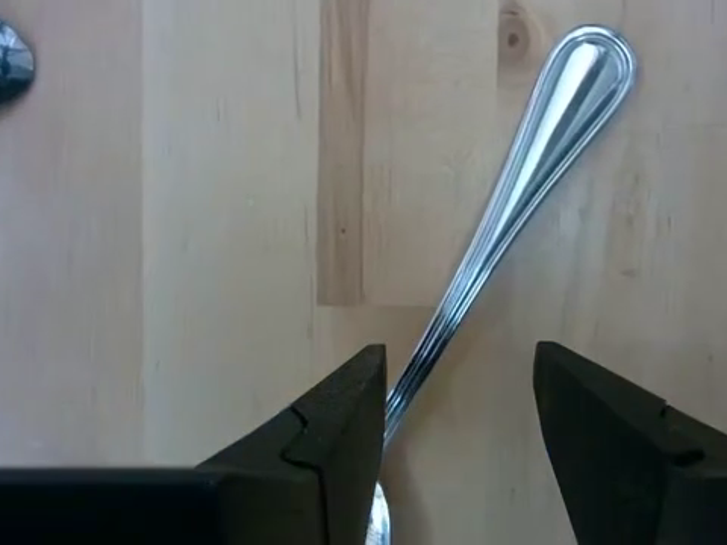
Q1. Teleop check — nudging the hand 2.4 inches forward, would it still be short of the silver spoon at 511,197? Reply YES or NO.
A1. NO.

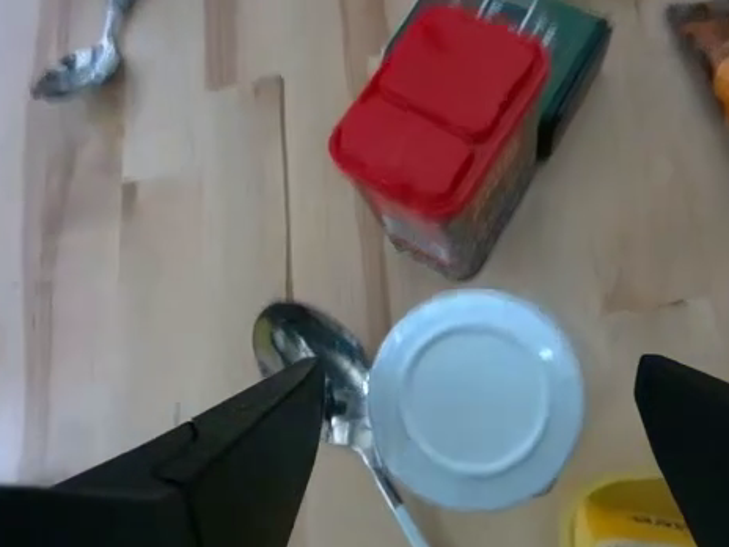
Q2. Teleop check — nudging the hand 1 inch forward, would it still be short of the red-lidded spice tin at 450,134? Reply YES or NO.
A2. YES.

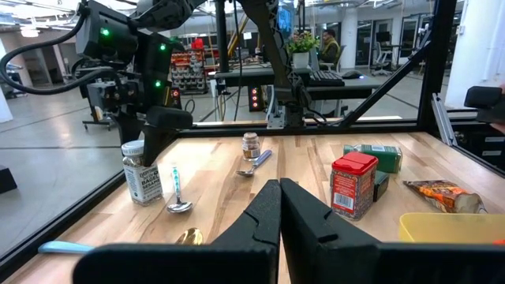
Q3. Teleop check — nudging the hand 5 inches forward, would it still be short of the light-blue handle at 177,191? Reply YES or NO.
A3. YES.

